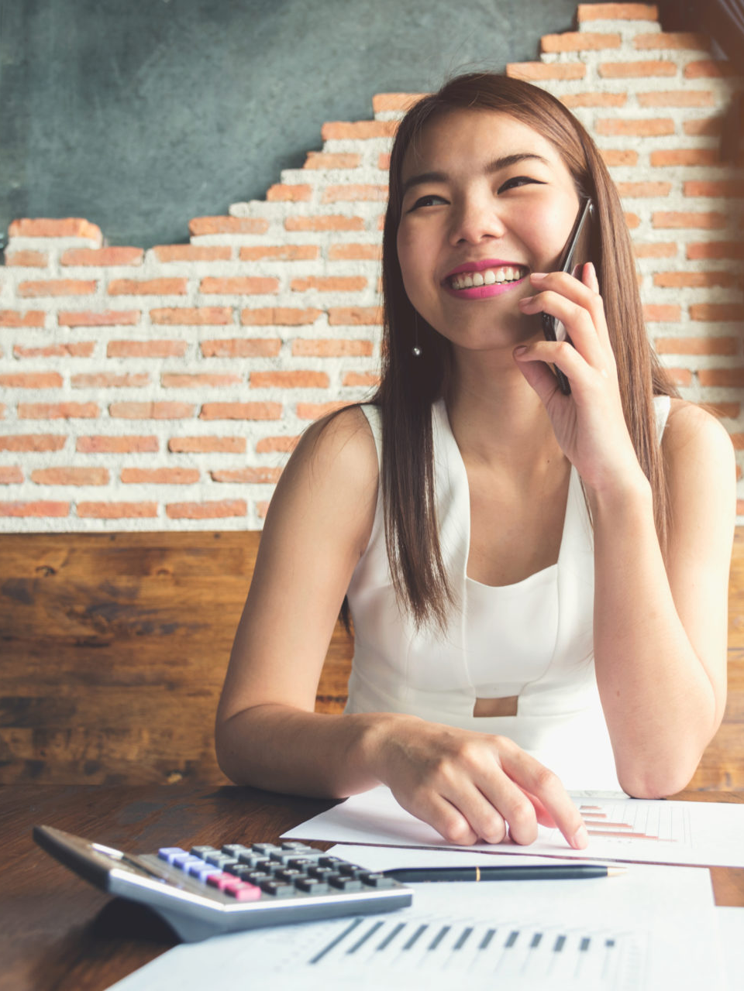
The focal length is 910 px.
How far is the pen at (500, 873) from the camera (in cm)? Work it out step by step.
Edge pixels: (382, 876), (623, 869)
Real span across the line of sight ≈ 14.0 cm
Span in pixels = √((623 − 382)² + (876 − 869)²) = 241 px
Distance from the camera = focal length × real span / span in pixels = 910 × 14.0 / 241 = 52.9 cm
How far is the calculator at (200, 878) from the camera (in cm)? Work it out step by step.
Edge pixels: (67, 866), (412, 890)
Real span across the line of sight ≈ 17.4 cm
Span in pixels = √((412 − 67)² + (890 − 866)²) = 346 px
Distance from the camera = focal length × real span / span in pixels = 910 × 17.4 / 346 = 45.8 cm
